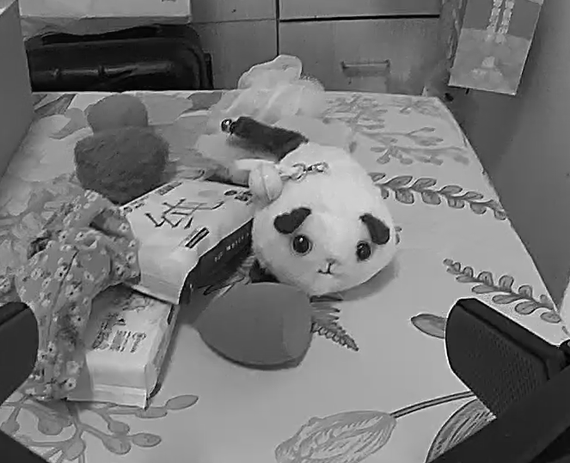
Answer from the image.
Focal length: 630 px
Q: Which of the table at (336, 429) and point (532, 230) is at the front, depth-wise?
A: table at (336, 429)
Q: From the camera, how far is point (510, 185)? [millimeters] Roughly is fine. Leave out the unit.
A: 943
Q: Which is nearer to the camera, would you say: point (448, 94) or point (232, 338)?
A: point (232, 338)
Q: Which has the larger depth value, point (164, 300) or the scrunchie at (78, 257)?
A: point (164, 300)
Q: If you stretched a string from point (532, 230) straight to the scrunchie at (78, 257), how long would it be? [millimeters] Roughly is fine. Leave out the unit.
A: 736
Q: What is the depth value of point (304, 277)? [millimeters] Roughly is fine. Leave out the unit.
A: 326
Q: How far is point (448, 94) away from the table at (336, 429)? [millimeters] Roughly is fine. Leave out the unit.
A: 1022
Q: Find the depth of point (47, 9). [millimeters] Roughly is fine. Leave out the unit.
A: 957
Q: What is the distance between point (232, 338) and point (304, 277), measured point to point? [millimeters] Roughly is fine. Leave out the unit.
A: 50
